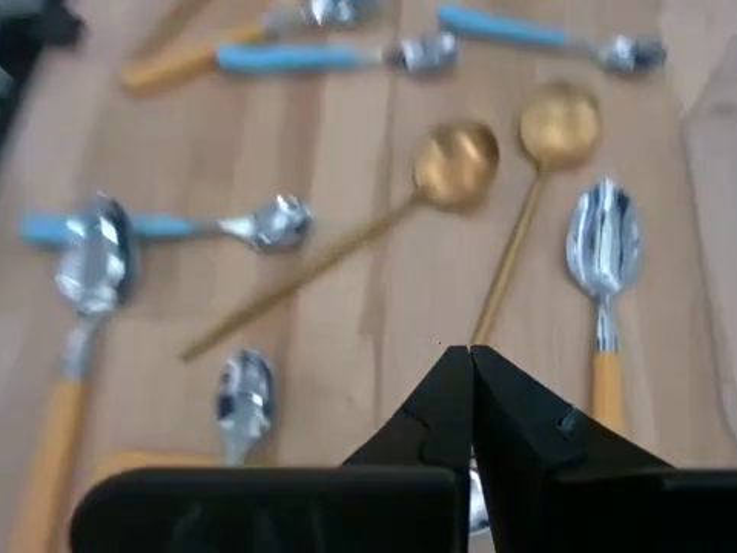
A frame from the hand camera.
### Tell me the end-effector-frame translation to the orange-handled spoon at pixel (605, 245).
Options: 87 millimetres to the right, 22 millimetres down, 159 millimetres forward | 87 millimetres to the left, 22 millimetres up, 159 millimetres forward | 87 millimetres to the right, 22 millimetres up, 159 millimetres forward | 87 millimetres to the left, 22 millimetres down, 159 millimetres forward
87 millimetres to the right, 22 millimetres down, 159 millimetres forward

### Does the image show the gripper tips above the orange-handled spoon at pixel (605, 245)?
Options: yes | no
no

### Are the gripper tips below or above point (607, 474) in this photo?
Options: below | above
above

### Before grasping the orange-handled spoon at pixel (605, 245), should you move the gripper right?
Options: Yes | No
Yes

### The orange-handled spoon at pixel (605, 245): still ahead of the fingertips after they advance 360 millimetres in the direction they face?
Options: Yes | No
No

